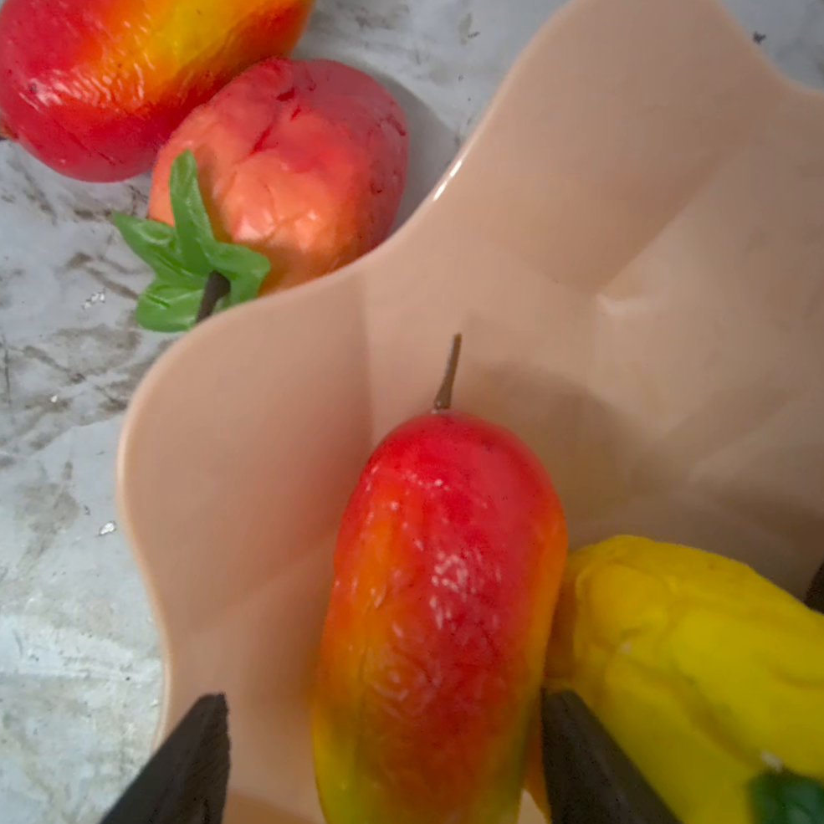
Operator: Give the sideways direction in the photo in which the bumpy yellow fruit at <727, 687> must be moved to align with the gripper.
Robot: left
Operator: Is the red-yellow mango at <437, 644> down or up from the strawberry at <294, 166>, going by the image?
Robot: down
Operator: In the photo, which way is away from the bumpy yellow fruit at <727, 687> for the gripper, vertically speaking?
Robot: down
